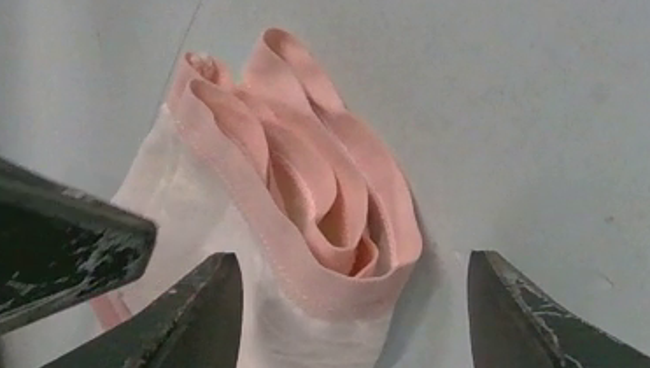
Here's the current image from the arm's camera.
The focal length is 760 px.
Operator: When you look at this photo, can you tell me which of the two, the point at (x=346, y=314) or the point at (x=141, y=88), is positioned farther away from the camera that took it? Tell me briefly.
Robot: The point at (x=141, y=88), by depth.
Operator: So how far is the point at (x=72, y=160) from the point at (x=465, y=79) (inches)? Tell me briefly.
Robot: ~8.3 in
Operator: Could you tell me how far apart the point at (x=346, y=314) and the point at (x=141, y=88) really are (inches)? Tell me briefly.
Robot: ~4.9 in
Operator: Which is farther from the spot the photo was taken from, the point at (x=72, y=160) or the point at (x=293, y=99)? Tell me briefly.
Robot: Looks like the point at (x=72, y=160).
Operator: Who's farther from the camera here, the point at (x=593, y=351) or the point at (x=465, y=79)? Tell me briefly.
Robot: It's the point at (x=465, y=79).
Operator: How far back from the lens is the point at (x=30, y=42) (inches)? Tell me briefly.
Robot: Its depth is about 12.4 in.
